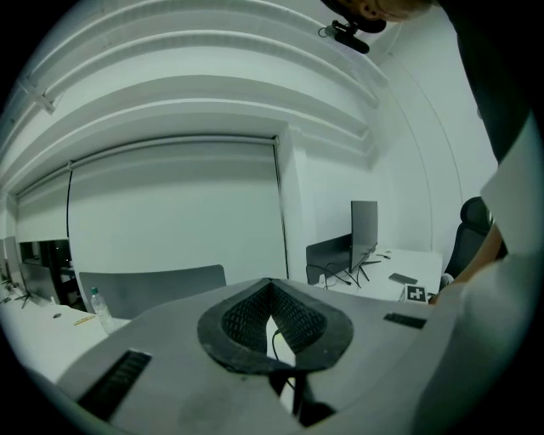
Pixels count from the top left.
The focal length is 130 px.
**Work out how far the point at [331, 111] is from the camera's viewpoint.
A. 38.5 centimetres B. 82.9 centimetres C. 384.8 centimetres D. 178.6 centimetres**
B

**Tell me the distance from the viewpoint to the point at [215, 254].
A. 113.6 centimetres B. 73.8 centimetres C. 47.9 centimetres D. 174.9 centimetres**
B

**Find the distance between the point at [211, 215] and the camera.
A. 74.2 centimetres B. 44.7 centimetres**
A

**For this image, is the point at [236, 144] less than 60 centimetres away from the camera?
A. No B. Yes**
A

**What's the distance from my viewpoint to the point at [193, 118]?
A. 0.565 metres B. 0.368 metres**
A

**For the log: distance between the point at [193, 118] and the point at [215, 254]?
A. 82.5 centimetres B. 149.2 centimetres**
A

